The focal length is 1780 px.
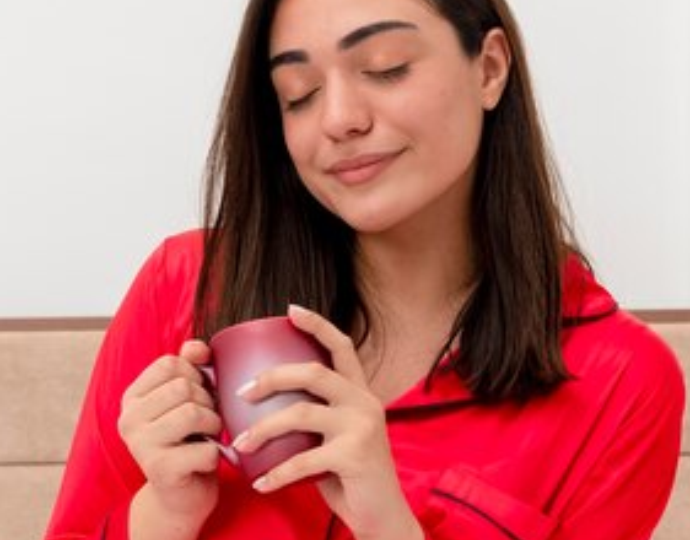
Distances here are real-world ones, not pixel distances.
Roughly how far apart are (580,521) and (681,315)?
1.09 metres

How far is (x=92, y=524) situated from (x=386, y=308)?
1.02 feet

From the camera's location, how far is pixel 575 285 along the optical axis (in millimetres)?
1523

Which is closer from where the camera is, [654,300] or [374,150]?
[374,150]

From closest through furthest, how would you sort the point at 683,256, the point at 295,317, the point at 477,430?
the point at 295,317 < the point at 477,430 < the point at 683,256

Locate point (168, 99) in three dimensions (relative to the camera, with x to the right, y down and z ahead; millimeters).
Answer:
(-257, -248, 2611)

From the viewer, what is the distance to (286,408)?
1196 mm

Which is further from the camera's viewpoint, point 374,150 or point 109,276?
point 109,276

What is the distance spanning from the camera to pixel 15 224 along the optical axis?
260cm

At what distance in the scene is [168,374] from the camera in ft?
4.08

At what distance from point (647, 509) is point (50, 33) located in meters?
1.45

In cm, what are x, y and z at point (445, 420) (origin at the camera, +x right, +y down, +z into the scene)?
(8, 12, 145)

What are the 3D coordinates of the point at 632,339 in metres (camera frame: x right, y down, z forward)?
(0.24, 0.06, 1.48)

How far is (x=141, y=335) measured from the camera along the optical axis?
149cm

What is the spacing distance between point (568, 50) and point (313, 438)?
1505 mm

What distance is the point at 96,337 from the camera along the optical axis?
2.45 metres

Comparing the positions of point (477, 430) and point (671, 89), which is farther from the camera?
point (671, 89)

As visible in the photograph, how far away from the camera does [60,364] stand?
2440mm

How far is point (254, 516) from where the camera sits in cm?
138

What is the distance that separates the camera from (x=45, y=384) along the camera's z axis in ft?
8.00

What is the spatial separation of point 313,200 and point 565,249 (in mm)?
221

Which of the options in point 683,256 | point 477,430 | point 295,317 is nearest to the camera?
point 295,317

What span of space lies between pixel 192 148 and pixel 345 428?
4.74 feet
